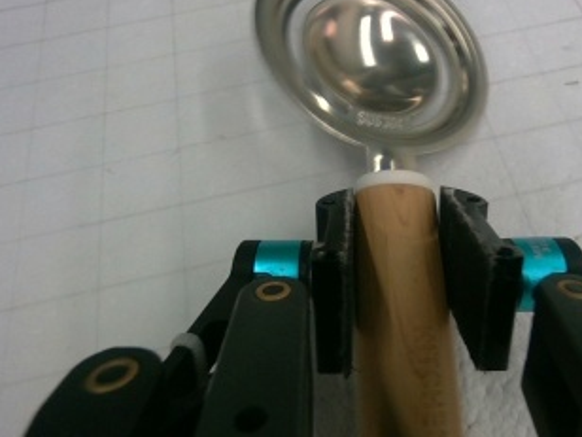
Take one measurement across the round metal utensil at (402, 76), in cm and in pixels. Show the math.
Physical span: about 5.5 cm
Edges: (276, 76), (484, 76)
Apparent span = 484 - 276 = 208 px
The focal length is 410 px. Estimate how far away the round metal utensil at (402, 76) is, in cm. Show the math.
Distance = focal length * physical span / apparent span = 410 * 5.5 / 208 = 10.8 cm
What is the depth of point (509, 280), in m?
0.065
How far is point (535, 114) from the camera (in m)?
0.122
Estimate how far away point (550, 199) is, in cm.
11.0
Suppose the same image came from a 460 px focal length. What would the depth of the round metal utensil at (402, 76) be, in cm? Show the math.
Distance = focal length * physical span / apparent span = 460 * 5.5 / 208 = 12.2 cm
